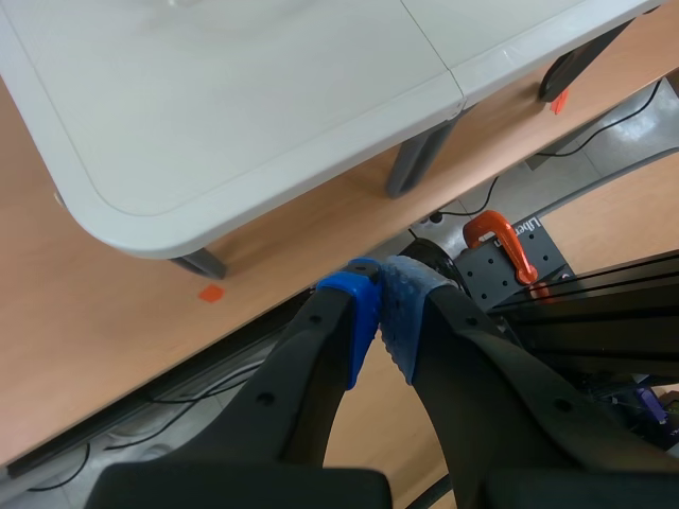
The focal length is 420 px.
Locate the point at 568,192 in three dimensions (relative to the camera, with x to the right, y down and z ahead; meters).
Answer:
(0.754, -0.237, 1.390)

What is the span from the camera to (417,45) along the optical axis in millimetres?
304

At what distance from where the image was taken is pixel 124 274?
488mm

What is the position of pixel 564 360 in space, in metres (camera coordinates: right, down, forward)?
(0.191, 0.084, 0.357)

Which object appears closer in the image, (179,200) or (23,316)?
(179,200)

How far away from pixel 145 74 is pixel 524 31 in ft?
0.912

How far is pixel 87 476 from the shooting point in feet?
3.706

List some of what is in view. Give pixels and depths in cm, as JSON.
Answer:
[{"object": "orange clamp", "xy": [499, 227], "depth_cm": 48.9}]

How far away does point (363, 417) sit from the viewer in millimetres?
467

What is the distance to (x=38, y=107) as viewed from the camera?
0.270m

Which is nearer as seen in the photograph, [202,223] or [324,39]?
[202,223]

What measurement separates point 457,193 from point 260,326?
0.320 meters

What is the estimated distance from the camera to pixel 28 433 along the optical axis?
1.485 ft

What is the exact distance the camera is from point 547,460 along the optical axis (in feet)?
0.203

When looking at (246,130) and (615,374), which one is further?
(615,374)

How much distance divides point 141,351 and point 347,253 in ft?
0.864

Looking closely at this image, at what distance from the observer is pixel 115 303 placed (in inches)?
18.98

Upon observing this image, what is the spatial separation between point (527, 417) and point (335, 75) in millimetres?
281
